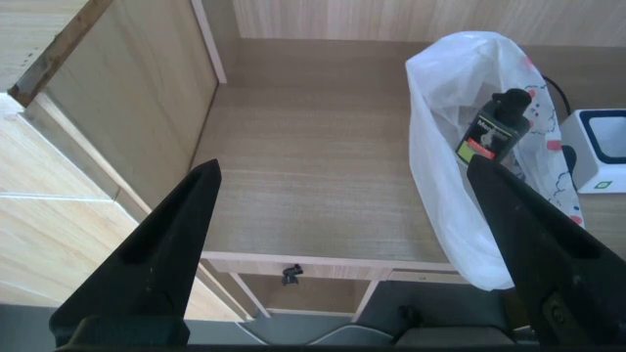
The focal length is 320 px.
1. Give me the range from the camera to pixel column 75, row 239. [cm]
Maybe 44.0 centimetres.
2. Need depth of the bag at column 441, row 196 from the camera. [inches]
I'd estimate 14.6 inches.
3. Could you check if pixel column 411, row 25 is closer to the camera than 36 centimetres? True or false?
false
